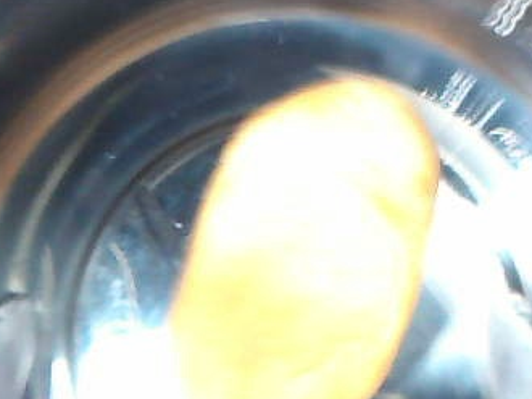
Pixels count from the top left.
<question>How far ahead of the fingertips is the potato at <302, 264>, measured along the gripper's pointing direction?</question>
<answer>17 mm</answer>
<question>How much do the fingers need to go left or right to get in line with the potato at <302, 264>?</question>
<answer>7 mm to the right</answer>
